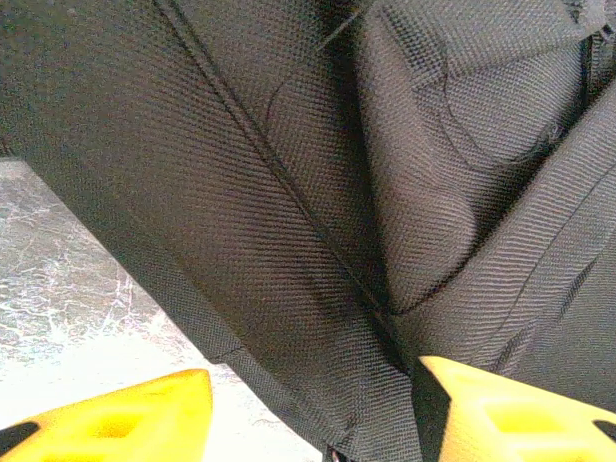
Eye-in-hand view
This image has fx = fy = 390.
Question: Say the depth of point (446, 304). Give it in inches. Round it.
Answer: 4

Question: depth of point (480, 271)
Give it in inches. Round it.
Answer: 4

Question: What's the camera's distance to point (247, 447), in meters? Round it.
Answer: 0.19

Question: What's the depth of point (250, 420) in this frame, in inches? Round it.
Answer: 7

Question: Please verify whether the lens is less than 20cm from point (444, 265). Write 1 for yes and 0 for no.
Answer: 1

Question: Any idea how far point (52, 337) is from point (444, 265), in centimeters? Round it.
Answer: 14

